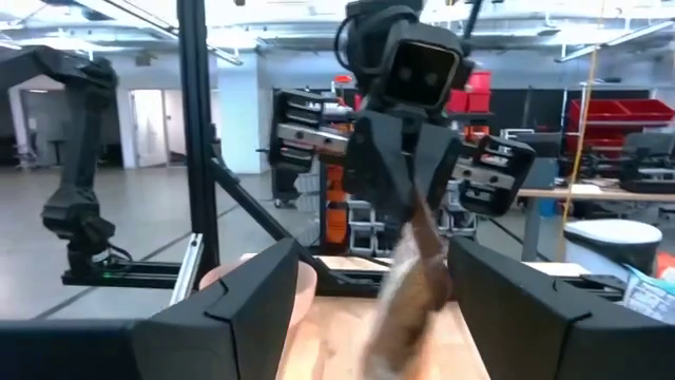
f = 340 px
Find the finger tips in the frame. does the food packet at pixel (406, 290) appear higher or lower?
Lower

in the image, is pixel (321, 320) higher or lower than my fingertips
Lower

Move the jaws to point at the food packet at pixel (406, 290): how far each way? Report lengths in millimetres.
Right 15 mm, down 25 mm

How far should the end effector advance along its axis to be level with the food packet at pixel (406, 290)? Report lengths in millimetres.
12 mm

